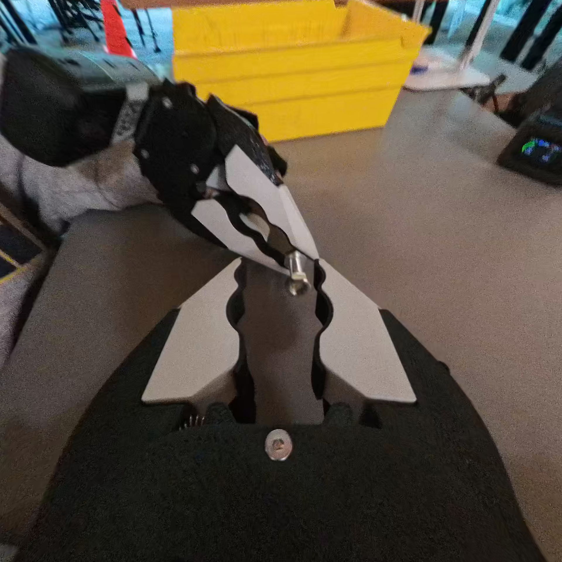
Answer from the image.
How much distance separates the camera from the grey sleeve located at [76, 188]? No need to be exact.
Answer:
Depth: 22 cm.
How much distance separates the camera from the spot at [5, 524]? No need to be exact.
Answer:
Depth: 12 cm.
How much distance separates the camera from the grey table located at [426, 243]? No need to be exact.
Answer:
Depth: 23 cm.
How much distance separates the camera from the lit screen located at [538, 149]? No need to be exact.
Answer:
Depth: 26 cm.
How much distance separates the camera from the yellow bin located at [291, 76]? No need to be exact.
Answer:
Depth: 26 cm.
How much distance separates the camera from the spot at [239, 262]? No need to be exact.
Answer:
Depth: 13 cm.
